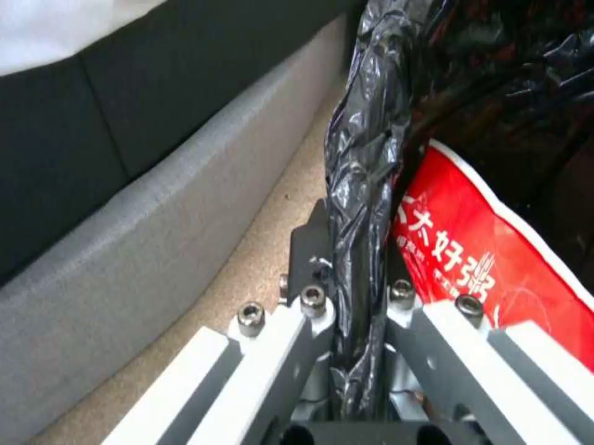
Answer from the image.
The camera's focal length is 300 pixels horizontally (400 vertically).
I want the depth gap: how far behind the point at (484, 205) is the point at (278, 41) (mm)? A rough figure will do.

The gap is 316 mm.

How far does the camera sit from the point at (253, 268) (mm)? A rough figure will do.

508 mm from the camera.

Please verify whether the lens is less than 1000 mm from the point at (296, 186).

yes

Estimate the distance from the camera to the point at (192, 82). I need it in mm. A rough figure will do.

Roughly 374 mm.

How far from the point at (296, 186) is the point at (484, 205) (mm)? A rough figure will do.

Straight line: 462 mm.

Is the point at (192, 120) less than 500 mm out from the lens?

yes

